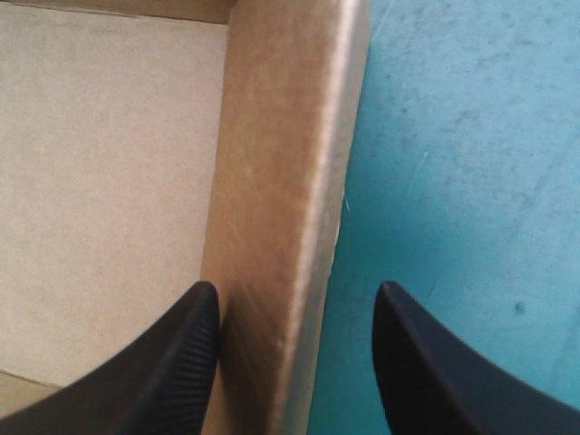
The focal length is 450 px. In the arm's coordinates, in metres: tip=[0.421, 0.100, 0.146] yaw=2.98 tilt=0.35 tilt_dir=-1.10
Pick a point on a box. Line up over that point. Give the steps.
Box: at (176, 140)
Going straight down, the gripper lands at: (325, 262)
Offset right in the picture ≈ -0.066 m
Offset up in the picture ≈ 0.049 m
Picture right, in the arm's axes = (cos(yaw), sin(yaw)) = (cos(2.98), sin(2.98)) = (-0.987, 0.161)
Picture up, in the arm's axes = (-sin(yaw), cos(yaw)) = (-0.161, -0.987)
Move = offset right × picture right + offset up × picture up = -0.066 × (-0.987, 0.161) + 0.049 × (-0.161, -0.987) = (0.057, -0.059) m
Target = tip + move = (0.421, 0.100) + (0.057, -0.059) = (0.478, 0.041) m
Length of the move = √(0.057² + (-0.059)²) = 0.082 m
Lined up before moving (within 0.02 m)? 0.082 ≥ 0.02, so no
